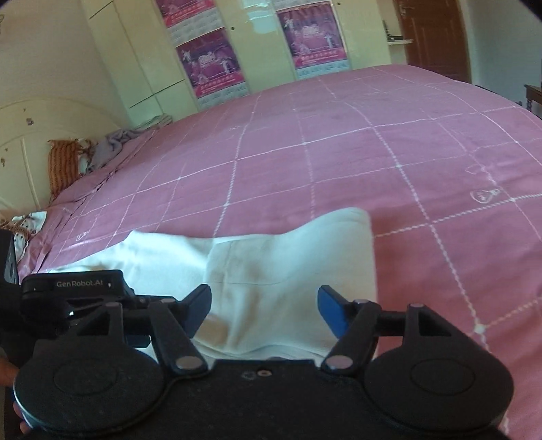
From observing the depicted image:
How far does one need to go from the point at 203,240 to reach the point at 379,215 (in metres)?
0.240

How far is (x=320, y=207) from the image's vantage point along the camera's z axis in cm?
35.0

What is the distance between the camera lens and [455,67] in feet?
5.554

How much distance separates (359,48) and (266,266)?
1.823 m

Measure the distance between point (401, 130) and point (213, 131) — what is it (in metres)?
0.622

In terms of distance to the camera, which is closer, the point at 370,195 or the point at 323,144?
the point at 370,195

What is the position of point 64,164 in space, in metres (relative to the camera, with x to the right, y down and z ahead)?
(-1.037, -0.295, 0.947)

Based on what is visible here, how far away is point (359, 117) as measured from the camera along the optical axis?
530 millimetres

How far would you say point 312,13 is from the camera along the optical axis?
4.211 ft

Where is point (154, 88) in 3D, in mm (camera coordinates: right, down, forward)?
(-884, -1019, 1619)

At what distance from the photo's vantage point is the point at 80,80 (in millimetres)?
1168

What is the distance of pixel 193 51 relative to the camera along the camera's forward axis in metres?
1.455

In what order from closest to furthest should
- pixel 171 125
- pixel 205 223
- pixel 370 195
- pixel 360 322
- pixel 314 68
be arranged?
pixel 360 322
pixel 370 195
pixel 205 223
pixel 171 125
pixel 314 68

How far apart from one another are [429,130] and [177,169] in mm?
597

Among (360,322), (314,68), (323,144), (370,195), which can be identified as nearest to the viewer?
(360,322)

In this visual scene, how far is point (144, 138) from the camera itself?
1.231 meters

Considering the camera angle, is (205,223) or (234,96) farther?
(234,96)

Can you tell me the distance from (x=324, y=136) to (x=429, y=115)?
254mm

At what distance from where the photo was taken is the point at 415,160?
14.28 inches

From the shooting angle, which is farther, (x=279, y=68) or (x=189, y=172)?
(x=279, y=68)

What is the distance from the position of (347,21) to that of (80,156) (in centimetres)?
186.3

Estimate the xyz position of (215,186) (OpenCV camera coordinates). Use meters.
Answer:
(-0.110, -0.066, 0.494)

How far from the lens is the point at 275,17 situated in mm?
1310
